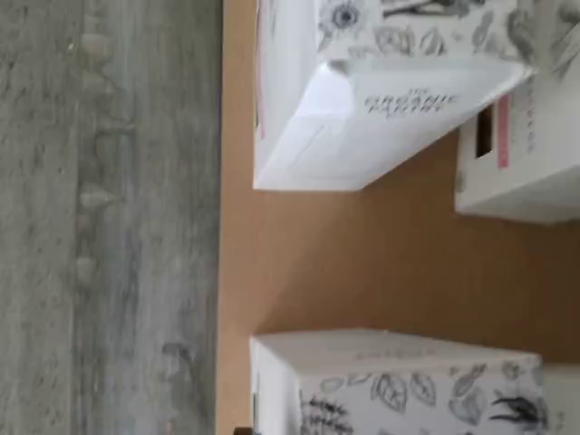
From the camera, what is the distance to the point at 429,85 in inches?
6.26

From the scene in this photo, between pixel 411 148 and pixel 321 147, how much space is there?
0.125 ft

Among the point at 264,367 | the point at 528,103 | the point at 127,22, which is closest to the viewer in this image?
the point at 264,367

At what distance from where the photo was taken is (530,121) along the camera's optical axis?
264mm

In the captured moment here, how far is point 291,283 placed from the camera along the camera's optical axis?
320mm

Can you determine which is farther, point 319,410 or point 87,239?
point 87,239

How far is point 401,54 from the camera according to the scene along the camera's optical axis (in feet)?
0.476

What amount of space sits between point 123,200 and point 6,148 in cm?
8.2

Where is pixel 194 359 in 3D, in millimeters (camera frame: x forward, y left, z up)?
(374, 71, -90)

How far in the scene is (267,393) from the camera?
0.205 meters

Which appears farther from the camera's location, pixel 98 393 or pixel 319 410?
pixel 98 393

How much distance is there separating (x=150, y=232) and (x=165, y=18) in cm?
15.6

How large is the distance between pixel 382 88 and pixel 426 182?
7.44 inches

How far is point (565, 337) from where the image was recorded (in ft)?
1.117

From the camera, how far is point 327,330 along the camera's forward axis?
0.318 metres

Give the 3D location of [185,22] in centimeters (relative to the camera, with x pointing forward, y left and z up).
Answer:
(40.1, 8.2, 15.0)

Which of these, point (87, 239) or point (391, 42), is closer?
point (391, 42)

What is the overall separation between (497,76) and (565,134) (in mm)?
100

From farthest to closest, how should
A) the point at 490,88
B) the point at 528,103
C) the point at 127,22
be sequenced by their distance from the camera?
the point at 127,22 > the point at 528,103 > the point at 490,88

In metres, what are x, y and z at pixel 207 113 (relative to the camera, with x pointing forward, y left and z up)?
(0.396, 0.065, 0.082)

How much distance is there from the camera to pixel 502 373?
5.50 inches

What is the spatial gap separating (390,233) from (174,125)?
17.3 cm

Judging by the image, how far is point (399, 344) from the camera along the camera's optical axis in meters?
0.189
